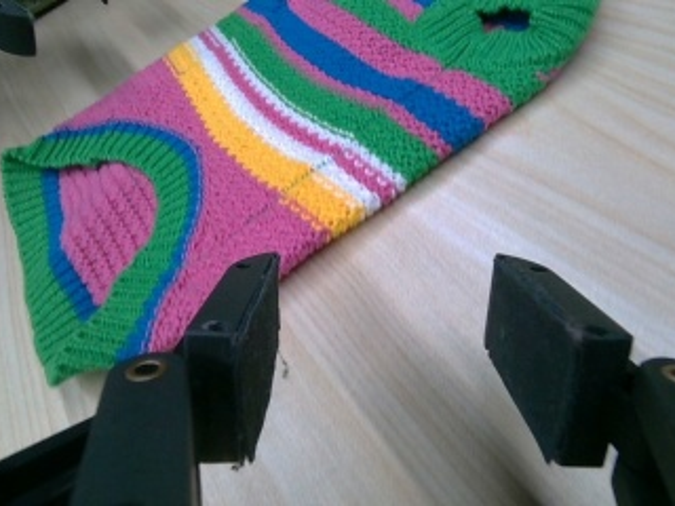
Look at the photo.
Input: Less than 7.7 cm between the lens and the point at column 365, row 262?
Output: No
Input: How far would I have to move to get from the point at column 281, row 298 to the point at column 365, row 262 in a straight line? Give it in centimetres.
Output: It comes to 3.0 cm.
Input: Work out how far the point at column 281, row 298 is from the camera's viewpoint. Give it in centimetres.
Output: 14.9 cm or so.
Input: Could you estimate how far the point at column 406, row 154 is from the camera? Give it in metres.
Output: Roughly 0.152 m.
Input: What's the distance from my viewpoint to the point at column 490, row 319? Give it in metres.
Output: Maybe 0.096 m.
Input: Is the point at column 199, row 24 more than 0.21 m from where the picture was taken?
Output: Yes
